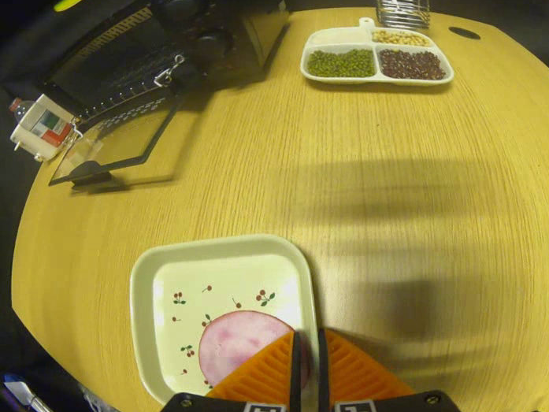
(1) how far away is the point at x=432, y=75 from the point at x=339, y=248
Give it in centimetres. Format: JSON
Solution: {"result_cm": 20.7}
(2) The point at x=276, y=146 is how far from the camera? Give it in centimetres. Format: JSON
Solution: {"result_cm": 20.8}
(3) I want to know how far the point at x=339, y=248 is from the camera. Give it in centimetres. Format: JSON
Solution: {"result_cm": 15.5}
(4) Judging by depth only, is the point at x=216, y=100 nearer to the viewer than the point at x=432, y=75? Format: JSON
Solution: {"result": false}
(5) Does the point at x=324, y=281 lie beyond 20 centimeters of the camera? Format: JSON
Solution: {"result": false}
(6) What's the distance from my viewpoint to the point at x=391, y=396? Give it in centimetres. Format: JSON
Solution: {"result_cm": 6.1}
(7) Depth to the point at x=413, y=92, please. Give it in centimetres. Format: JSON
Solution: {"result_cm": 18.9}
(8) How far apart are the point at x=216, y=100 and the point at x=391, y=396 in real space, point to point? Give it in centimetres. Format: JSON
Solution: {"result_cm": 32.4}
